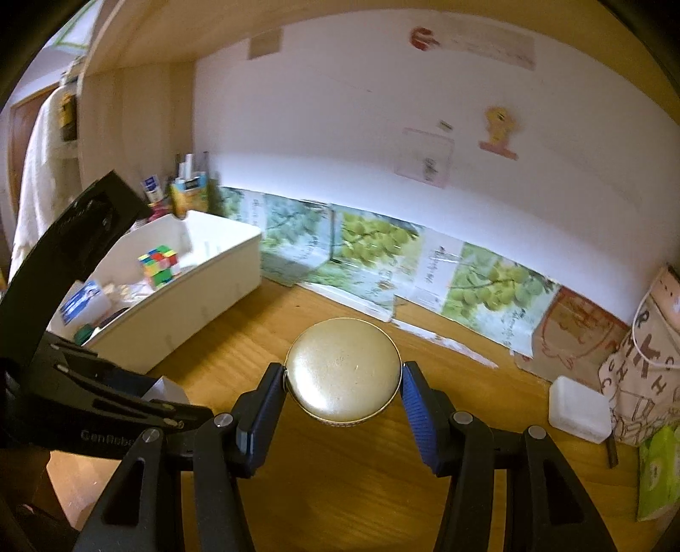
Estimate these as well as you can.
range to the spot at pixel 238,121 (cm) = 39.9
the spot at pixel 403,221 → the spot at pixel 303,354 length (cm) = 30.0
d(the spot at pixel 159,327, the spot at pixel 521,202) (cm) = 44.8
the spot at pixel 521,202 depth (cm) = 25.9
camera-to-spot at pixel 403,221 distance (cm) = 35.9
